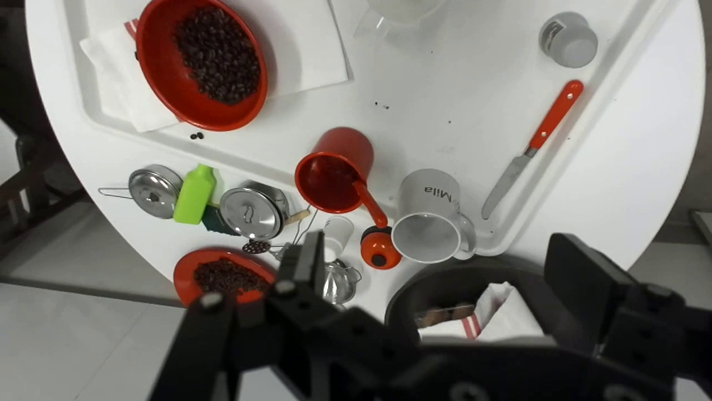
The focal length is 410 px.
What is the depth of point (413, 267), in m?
0.64
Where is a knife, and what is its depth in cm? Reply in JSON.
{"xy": [572, 91], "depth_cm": 43.7}
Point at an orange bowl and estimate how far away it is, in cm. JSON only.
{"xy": [213, 116], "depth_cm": 51.8}
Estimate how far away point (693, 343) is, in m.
0.11
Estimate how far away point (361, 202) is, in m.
0.50
